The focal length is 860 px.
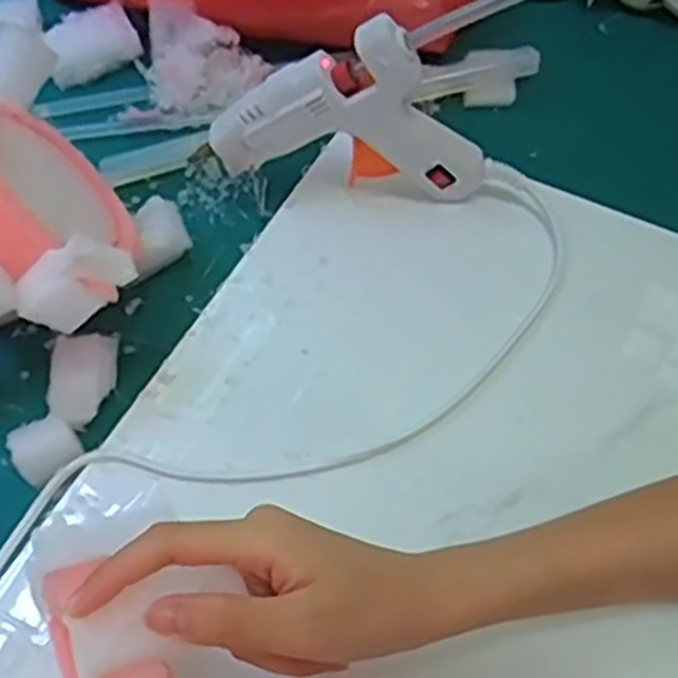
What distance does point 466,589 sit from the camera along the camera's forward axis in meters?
0.304

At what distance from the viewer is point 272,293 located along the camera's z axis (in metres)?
0.472

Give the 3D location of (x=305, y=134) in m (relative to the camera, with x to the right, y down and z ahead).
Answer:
(-0.016, -0.102, 0.461)

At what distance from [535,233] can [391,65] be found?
12.3 cm

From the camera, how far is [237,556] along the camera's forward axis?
0.290 metres

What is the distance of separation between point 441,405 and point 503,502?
0.061m

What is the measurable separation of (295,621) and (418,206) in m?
0.281

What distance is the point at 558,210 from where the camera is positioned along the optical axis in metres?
0.490

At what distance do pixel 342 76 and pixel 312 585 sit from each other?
263 millimetres

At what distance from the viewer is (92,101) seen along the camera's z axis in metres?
0.559

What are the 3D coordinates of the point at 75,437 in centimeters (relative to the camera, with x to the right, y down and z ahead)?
(-12.8, 5.0, 42.4)

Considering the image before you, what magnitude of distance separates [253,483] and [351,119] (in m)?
0.190

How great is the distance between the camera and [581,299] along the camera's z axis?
0.455 m

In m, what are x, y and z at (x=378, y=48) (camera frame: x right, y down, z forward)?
(0.019, -0.133, 0.423)

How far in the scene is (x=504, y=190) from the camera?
49.7cm

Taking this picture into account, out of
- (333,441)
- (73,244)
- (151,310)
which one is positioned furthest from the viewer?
(151,310)

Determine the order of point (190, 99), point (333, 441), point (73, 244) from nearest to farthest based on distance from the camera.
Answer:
point (73, 244) → point (333, 441) → point (190, 99)

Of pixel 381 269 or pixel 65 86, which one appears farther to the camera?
pixel 65 86

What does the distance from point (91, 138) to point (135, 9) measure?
9.0 cm

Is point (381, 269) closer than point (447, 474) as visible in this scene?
No

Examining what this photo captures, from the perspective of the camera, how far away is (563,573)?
0.313 meters

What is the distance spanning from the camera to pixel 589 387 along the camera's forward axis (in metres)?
0.435

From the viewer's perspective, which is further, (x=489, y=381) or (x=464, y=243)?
(x=464, y=243)
